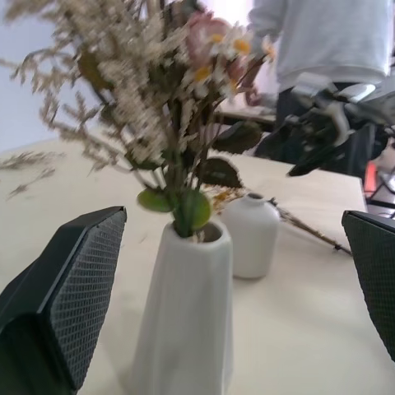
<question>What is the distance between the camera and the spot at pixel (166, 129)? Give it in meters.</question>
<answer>0.162 meters.</answer>
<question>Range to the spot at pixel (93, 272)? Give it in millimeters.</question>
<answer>76 millimeters.</answer>
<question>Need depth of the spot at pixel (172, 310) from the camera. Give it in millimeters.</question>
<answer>Around 202 millimeters.</answer>
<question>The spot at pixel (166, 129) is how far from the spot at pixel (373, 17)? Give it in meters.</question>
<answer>The distance is about 1.080 meters.</answer>
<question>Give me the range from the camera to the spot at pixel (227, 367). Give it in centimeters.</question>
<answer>23.6 centimeters.</answer>
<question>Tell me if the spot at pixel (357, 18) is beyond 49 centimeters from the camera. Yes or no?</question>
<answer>Yes</answer>
